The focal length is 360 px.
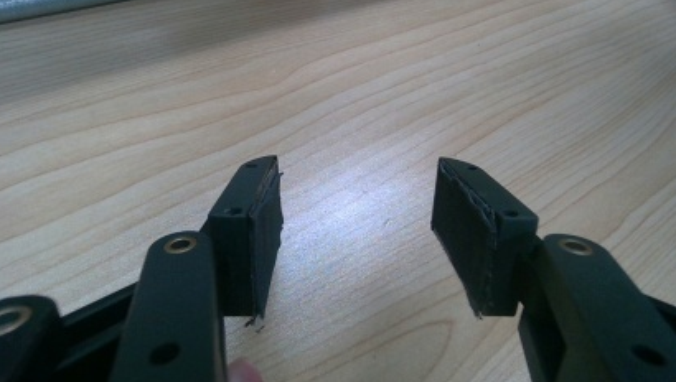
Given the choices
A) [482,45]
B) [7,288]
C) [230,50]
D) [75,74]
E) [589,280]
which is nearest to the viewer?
[589,280]

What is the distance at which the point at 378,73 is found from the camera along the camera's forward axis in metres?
0.18

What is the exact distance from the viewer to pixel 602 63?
22.0cm

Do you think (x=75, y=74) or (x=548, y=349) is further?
(x=75, y=74)

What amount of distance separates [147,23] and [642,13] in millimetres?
325

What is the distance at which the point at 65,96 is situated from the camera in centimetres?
13.9

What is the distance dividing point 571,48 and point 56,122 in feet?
0.90

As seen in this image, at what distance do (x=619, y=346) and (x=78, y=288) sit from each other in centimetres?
13.3

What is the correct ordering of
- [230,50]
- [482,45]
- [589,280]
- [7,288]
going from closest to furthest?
[589,280], [7,288], [230,50], [482,45]

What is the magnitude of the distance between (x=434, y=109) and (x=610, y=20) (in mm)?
176

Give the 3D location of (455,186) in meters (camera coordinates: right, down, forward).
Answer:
(0.030, -0.001, 0.093)

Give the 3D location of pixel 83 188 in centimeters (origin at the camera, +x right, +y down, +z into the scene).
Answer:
(-8.9, -0.1, 12.4)

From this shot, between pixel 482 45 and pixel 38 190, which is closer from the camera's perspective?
pixel 38 190

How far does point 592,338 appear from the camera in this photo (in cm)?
5.1

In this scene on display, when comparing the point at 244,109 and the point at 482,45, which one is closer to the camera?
the point at 244,109

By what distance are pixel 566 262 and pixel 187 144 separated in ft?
0.42

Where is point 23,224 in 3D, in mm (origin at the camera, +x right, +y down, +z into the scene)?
(-102, 11, 114)

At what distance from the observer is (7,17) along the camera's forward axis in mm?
150

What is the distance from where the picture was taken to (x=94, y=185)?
12.5 cm

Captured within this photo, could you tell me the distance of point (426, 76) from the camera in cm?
18.4

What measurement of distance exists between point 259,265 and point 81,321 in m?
0.03

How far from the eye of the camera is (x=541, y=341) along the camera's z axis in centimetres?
6.8

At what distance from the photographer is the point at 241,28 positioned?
6.92 inches
